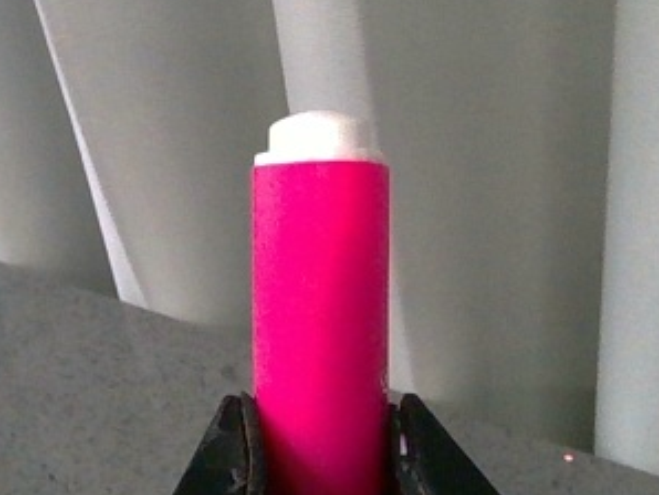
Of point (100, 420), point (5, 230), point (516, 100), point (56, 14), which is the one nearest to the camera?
point (516, 100)

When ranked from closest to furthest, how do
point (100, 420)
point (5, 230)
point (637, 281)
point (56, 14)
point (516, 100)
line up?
point (637, 281), point (516, 100), point (56, 14), point (100, 420), point (5, 230)

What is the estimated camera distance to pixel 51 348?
0.508m

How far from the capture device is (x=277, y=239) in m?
0.091

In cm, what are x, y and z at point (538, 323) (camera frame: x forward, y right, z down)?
(43.7, 9.9, 3.6)

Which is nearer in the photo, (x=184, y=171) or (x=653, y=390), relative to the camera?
(x=653, y=390)

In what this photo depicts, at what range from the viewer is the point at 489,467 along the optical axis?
39.5cm

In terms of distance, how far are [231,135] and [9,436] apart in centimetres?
19.6

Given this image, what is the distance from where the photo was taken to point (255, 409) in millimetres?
94

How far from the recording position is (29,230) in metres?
0.580

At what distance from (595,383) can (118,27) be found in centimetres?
28.2

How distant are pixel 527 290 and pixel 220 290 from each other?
18.0 cm

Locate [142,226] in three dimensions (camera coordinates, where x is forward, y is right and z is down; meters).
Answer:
(0.491, -0.106, -0.012)

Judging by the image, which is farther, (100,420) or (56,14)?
(100,420)

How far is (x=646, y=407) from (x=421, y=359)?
104 millimetres

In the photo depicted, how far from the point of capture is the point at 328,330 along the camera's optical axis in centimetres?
8.9

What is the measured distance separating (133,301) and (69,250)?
0.081 metres

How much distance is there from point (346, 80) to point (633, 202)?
11.3 centimetres

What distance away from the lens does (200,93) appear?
0.447 metres

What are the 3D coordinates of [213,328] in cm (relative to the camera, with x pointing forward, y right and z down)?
(52.9, -7.1, 4.9)

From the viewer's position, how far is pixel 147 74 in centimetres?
43.4

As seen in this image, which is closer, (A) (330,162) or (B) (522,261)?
(A) (330,162)

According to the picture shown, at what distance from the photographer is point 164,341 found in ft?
1.654
